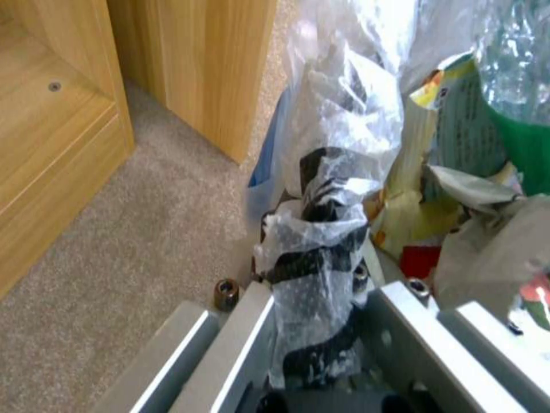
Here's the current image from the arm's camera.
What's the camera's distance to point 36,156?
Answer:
The depth is 33.0 cm.
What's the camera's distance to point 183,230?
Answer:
The depth is 43.5 cm.
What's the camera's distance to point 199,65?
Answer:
The depth is 42.1 cm.
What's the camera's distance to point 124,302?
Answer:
The depth is 37.5 cm.
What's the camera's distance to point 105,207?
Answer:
The depth is 41.8 cm.
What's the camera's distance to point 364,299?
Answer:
The depth is 9.8 cm.
